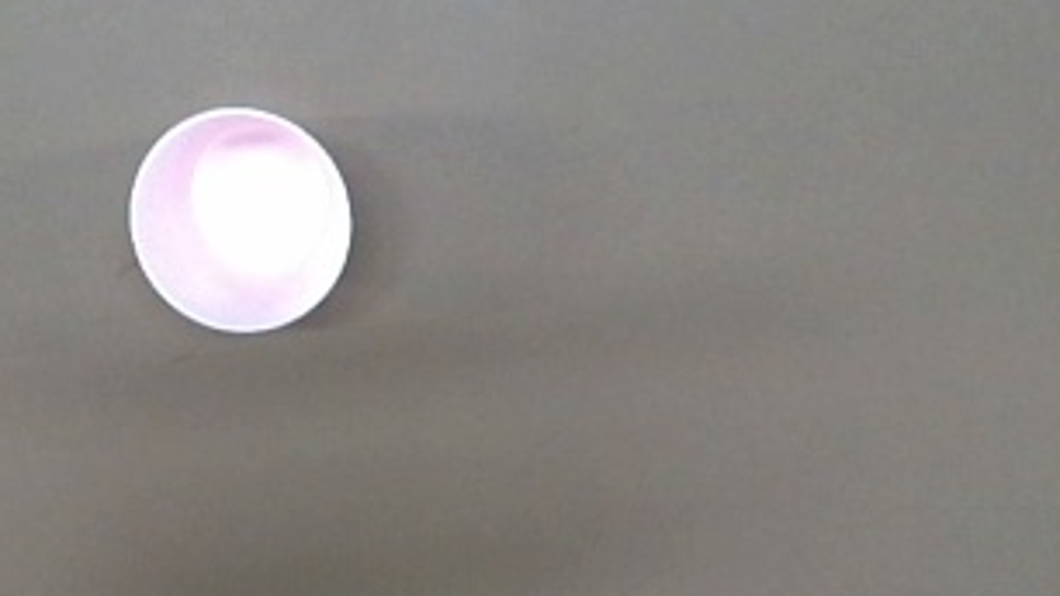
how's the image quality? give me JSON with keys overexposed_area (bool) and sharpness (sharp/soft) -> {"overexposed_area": true, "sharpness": "soft"}
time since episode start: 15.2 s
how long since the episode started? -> 15.2 s
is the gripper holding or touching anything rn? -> Nothing visible, no gripper in view
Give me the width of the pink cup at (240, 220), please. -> ~8.1 cm.
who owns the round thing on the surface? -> Can't tell who owns it from a photo.
